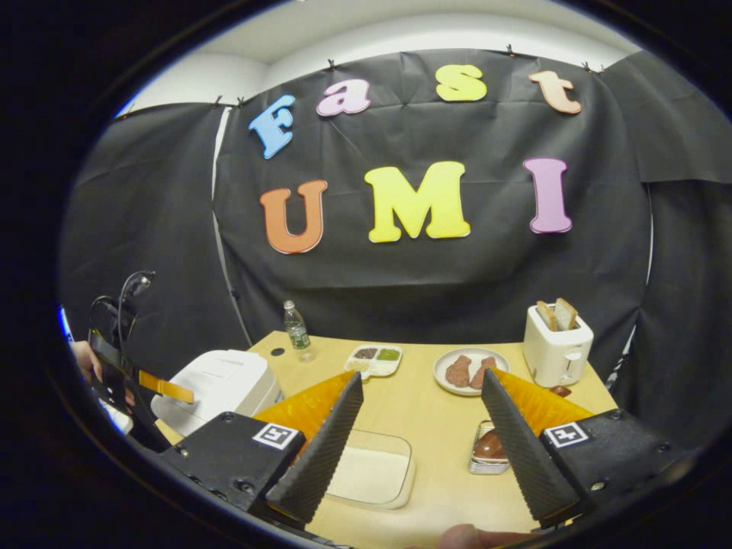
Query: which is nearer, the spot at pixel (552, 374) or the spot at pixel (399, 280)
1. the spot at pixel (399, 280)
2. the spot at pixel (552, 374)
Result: 2.
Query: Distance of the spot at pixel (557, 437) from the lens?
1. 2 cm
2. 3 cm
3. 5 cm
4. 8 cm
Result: 3.
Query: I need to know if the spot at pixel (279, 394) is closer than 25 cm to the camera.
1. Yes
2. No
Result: 2.
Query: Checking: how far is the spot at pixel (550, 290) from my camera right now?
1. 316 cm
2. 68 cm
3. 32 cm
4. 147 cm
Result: 2.
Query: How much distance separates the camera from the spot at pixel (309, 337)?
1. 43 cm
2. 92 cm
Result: 2.
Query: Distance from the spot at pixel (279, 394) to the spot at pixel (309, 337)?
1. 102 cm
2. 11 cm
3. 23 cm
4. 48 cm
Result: 4.
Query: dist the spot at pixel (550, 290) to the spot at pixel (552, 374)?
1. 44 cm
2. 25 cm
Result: 1.
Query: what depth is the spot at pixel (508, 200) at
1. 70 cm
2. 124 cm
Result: 1.
